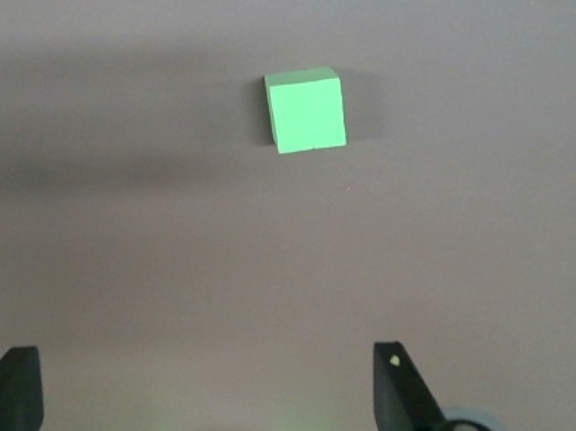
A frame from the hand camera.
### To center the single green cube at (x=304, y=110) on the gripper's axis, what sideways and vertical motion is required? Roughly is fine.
Move 6 cm right and 5 cm up.

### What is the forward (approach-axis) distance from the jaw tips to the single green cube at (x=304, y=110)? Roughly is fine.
About 32 cm along the axis.

